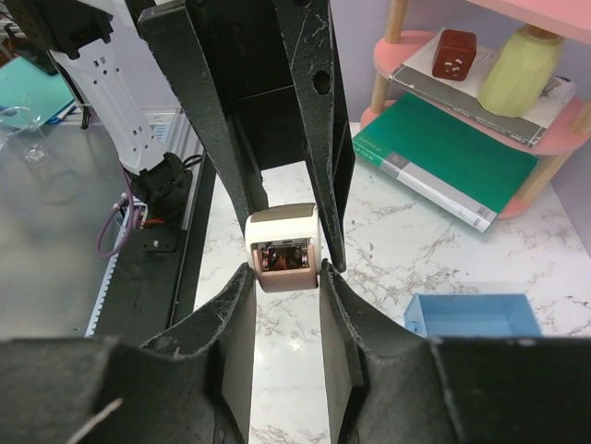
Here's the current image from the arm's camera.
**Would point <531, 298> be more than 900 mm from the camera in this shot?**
No.

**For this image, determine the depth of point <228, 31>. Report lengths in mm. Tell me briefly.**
Relative to the camera, point <228, 31> sits at a depth of 156 mm.

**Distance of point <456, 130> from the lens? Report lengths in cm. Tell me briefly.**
The estimated depth of point <456, 130> from the camera is 78.1 cm.

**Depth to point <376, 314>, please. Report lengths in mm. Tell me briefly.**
The camera sees point <376, 314> at a depth of 93 mm.

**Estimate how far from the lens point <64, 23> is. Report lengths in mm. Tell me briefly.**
The distance from the camera to point <64, 23> is 404 mm.

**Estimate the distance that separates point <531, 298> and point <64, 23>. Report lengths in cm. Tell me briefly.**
From point <531, 298> to point <64, 23> it is 77.3 cm.

